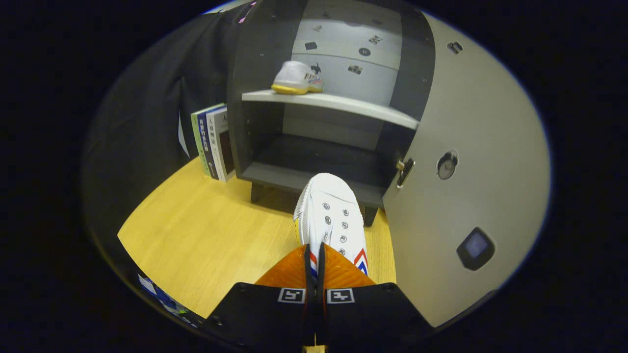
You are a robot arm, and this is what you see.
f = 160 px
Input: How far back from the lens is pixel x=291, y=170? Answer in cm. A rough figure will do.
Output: 39
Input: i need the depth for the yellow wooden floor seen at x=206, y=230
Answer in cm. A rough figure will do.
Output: 34
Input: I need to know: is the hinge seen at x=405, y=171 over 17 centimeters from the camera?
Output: yes
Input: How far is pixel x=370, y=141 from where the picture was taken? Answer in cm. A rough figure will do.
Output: 57
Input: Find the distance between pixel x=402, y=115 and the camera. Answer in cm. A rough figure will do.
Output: 23
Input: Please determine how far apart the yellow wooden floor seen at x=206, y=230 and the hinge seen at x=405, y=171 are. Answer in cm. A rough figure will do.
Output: 49
